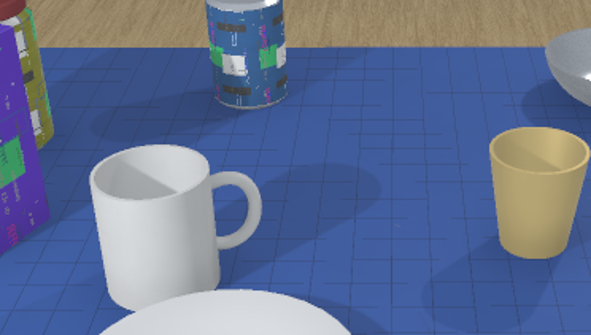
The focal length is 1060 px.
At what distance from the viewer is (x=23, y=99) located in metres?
0.85

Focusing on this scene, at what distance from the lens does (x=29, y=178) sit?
874 mm

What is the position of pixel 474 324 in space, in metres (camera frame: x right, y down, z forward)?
(0.126, 0.112, 0.747)

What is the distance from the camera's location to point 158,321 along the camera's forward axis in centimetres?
74.8

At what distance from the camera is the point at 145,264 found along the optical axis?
2.503ft

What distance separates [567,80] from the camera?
1.00 meters

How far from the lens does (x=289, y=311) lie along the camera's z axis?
745 mm

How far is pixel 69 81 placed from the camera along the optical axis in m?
1.15

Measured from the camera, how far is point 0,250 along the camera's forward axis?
0.86m

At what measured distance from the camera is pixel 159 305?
75.6 centimetres
